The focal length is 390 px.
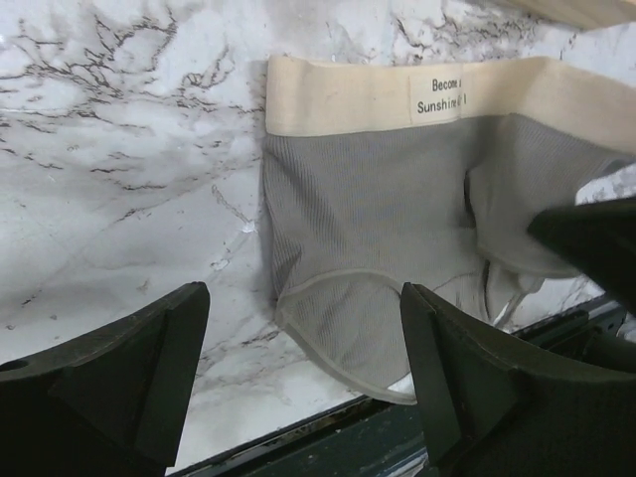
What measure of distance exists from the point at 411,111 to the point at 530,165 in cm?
7.6

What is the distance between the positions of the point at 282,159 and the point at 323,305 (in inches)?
3.64

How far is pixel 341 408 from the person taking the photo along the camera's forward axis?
0.273m

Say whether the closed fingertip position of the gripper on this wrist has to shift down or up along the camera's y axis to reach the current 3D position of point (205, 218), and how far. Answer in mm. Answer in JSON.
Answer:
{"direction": "up", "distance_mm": 31}

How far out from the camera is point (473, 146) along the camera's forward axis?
268 mm

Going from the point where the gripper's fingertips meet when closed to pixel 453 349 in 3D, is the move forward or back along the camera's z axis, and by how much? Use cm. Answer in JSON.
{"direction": "back", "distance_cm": 5.5}

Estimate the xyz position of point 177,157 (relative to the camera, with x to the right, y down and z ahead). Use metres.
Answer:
(-0.066, -0.039, 0.177)

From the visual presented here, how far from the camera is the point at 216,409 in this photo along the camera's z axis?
21.7 cm

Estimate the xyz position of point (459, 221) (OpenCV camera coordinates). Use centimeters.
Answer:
(10.2, -1.6, 28.8)

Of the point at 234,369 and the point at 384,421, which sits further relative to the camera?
the point at 384,421

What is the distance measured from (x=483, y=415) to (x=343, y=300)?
170 millimetres

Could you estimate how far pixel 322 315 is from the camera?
239 millimetres

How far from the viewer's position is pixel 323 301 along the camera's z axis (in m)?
0.237

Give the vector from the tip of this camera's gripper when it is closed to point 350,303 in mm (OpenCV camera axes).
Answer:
(25, 20, 101)

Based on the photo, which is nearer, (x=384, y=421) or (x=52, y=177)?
(x=52, y=177)

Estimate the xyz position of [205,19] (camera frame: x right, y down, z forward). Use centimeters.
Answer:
(-5.1, -9.9, 17.0)

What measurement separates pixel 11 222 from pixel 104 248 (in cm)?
3.4

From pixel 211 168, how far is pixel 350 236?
0.300 feet

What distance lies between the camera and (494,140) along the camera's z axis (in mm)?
251

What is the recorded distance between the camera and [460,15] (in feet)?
0.821

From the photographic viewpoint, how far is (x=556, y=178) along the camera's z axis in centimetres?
21.8

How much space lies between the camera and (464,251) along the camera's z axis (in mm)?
299

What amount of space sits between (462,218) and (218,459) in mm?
229

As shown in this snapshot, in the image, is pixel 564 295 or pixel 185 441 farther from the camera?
pixel 564 295

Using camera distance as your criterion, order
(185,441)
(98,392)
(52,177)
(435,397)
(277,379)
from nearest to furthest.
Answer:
(98,392) → (435,397) → (52,177) → (185,441) → (277,379)

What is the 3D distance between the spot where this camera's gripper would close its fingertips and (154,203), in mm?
83

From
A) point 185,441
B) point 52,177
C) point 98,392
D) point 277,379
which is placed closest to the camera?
point 98,392
